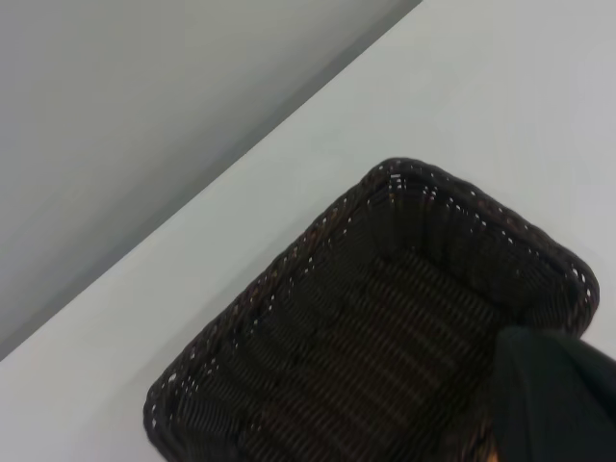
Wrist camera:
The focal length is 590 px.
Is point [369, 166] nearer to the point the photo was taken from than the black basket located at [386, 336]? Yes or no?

no

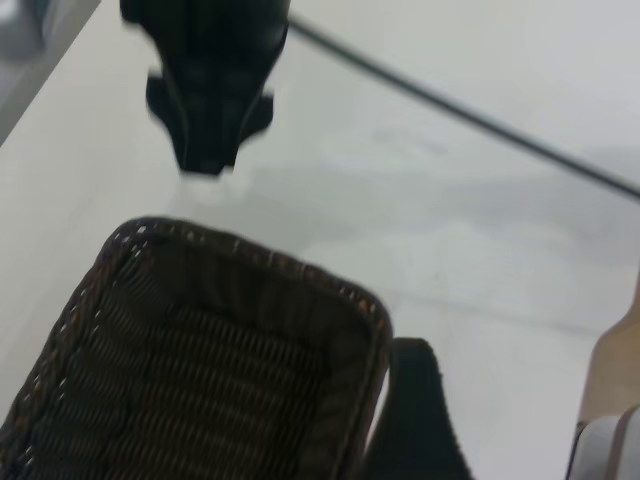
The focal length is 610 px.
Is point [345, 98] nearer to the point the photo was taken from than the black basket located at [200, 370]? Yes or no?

no

